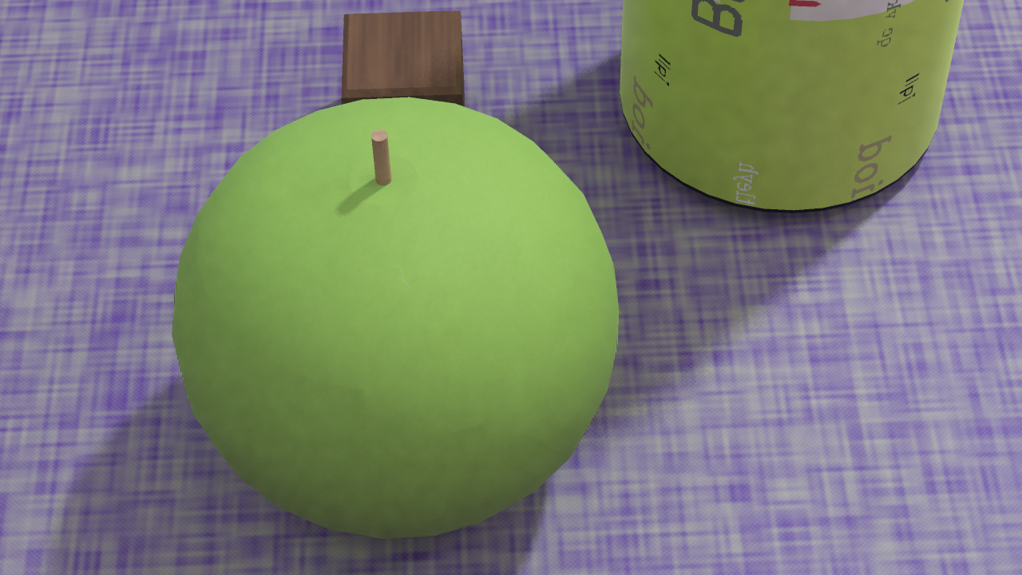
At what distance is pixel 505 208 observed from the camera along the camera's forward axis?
0.323 m

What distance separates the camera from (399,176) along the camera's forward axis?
1.059 ft

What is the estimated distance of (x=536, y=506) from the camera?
1.201 ft

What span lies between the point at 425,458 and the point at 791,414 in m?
0.088

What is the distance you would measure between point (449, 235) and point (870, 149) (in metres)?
0.111

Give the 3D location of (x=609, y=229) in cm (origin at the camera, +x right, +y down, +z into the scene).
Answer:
(2.0, -1.2, 40.7)

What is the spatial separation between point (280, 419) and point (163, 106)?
131mm

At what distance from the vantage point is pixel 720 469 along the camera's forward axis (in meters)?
0.371

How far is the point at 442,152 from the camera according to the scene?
32.8 centimetres

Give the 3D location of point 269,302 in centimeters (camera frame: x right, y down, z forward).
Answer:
(-3.7, 0.2, 31.7)

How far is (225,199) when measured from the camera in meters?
0.333

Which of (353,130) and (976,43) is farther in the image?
(976,43)

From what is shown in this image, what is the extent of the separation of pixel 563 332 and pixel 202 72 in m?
0.145

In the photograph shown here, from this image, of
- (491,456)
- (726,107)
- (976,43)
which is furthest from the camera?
(976,43)

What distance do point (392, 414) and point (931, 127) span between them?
147 mm

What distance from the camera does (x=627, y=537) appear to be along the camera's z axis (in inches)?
14.24

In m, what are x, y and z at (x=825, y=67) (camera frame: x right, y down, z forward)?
(0.057, -0.040, 0.372)

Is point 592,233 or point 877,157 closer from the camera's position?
point 592,233

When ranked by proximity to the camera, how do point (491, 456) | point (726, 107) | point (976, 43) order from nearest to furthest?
point (491, 456) → point (726, 107) → point (976, 43)

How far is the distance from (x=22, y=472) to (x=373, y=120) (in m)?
0.099

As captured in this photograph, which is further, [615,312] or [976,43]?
[976,43]

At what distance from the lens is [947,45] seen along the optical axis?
389 mm

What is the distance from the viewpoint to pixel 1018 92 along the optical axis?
1.407 ft
